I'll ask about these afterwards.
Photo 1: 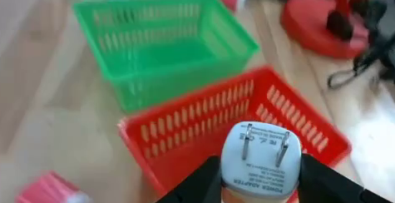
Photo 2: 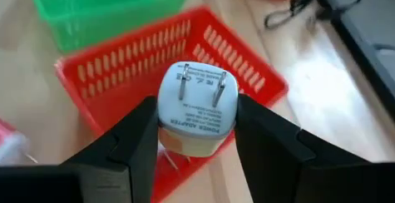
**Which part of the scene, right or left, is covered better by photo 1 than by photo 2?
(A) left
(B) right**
(A)

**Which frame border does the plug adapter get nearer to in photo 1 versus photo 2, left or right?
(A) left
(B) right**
(B)

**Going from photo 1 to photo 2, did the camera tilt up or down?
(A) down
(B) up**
(A)

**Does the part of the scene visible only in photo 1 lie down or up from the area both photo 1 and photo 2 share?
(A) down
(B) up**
(B)

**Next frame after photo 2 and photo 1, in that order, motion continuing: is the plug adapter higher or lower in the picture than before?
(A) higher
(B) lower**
(B)

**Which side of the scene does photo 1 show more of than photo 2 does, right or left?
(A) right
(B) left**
(B)

